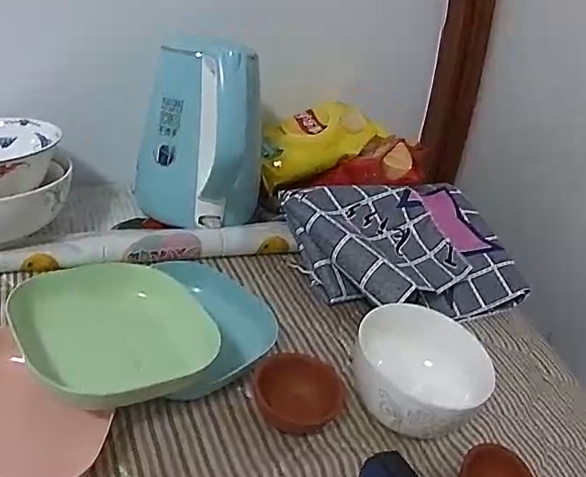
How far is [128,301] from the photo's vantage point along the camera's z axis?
16.47 inches

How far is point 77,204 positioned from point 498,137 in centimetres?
61.9

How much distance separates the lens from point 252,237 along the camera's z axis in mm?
581

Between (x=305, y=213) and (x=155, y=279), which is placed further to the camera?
(x=305, y=213)

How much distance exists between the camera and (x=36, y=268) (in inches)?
18.90

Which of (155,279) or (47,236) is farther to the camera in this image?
(47,236)

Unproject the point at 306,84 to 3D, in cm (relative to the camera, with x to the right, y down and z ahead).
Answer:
(2.7, -21.6, 75.5)

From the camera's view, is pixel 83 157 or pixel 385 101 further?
pixel 385 101

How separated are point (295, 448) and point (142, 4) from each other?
51.8cm

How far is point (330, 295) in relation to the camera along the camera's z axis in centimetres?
54.6

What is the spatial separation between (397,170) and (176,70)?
287 millimetres

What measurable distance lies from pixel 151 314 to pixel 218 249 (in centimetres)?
16.2

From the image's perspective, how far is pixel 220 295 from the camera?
0.49m

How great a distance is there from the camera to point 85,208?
610 mm

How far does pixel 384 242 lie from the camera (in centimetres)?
59.4

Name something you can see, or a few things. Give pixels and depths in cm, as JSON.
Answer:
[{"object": "blue plate", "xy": [234, 315], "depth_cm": 47.8}, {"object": "rolled sheet", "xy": [15, 254], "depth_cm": 47.0}, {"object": "white bowl", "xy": [421, 367], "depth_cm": 45.8}, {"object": "pink plate", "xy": [2, 418], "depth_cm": 32.6}, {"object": "folded checked cloth", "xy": [401, 241], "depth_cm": 60.9}, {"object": "blue kettle", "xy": [203, 135], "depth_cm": 54.9}]

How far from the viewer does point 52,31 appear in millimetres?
566

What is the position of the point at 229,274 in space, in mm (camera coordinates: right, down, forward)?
(-65, 37, 556)
